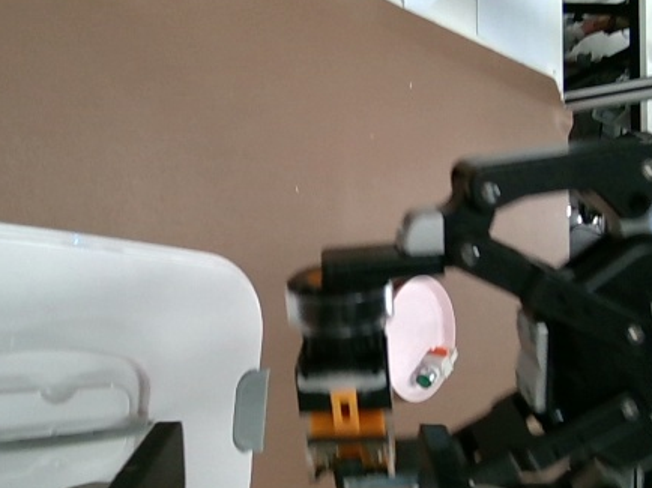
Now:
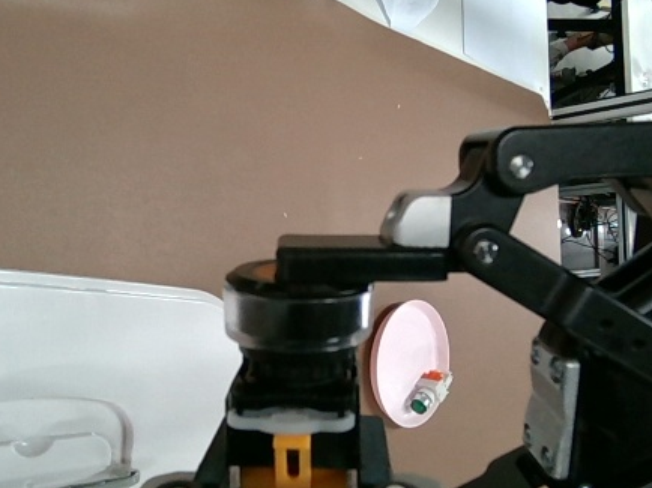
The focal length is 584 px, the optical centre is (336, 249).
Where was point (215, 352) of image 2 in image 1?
[228, 311]
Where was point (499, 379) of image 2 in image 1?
[504, 358]
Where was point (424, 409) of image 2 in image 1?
[429, 383]
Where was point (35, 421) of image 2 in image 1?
[59, 370]
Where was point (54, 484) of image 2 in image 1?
[78, 429]
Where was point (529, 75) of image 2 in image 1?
[542, 58]
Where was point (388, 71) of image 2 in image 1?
[401, 50]
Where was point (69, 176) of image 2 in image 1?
[90, 145]
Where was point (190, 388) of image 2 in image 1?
[203, 347]
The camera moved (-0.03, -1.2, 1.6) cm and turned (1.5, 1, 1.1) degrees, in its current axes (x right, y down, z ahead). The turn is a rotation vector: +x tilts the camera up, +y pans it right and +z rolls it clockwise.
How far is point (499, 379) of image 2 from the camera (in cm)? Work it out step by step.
In image 1: (504, 358)
Lens distortion: small
Corrected for the turn = (504, 358) rotated by (-1.5, -1, -1.1) degrees = (496, 370)
Disparity in y = 370 − 379 = -9 px, too small to triangulate
Estimated depth ≈ 106.5 cm
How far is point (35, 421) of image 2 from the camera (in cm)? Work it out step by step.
In image 1: (59, 370)
Lens distortion: small
Corrected for the turn = (59, 370) rotated by (-1.5, -1, -1.1) degrees = (47, 393)
Disparity in y = 393 − 421 = -28 px
Pixels from centre = 393 − 249 = 144 px
Depth = (focal length × move down − pixels from centre × move ahead) ÷ disparity = (584 × (-1.2) − 144 × 1.6) ÷ (-28) = (-700.8 − 230.4) ÷ (-28) = -931.2 ÷ (-28) = 33.3 cm
